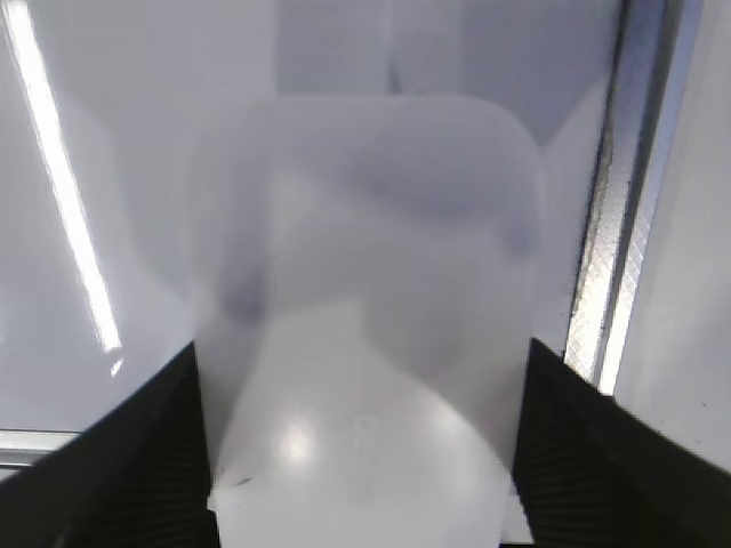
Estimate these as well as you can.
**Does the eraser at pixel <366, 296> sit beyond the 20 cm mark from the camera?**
No.

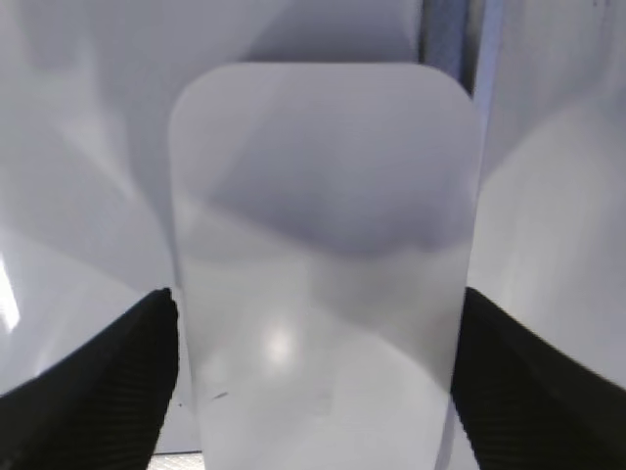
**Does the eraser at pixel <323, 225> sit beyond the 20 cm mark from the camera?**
No.

